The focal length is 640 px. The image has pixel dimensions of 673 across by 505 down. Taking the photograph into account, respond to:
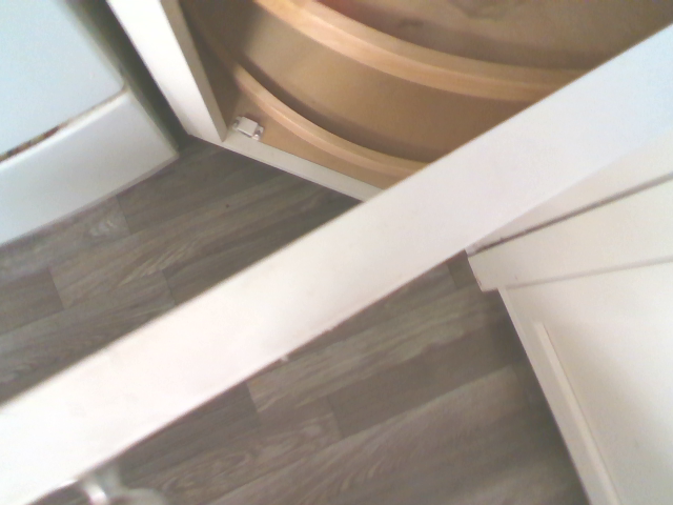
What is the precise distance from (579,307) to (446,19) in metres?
0.349

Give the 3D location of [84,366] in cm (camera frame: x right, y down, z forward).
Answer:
(-5.0, 2.2, 12.7)

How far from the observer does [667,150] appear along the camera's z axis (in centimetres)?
46.7

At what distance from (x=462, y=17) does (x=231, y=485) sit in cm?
70.6

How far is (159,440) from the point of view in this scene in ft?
3.023

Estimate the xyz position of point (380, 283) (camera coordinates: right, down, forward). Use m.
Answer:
(0.009, 0.006, 0.134)

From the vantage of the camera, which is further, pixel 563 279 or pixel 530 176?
pixel 563 279

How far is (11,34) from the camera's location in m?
0.477

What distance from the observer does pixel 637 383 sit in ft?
2.097

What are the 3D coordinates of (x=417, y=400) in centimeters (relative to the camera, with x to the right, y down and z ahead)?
(12.2, 21.7, 94.8)

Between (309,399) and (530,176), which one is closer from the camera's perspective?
(530,176)

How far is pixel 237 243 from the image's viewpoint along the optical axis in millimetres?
947

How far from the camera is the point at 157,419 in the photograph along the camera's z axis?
127 millimetres

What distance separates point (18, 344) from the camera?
91.4cm

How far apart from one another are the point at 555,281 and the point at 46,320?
69.3cm

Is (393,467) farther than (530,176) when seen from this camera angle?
Yes

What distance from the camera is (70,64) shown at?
0.551 m

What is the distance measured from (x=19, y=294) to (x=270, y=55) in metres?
0.494

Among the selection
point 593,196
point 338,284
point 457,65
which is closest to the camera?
point 338,284

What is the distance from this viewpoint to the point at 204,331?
0.130 m

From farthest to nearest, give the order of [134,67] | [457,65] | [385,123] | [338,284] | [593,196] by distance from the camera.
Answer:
1. [385,123]
2. [134,67]
3. [593,196]
4. [457,65]
5. [338,284]

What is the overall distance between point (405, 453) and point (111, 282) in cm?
49.6

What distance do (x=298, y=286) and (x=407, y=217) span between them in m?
0.028
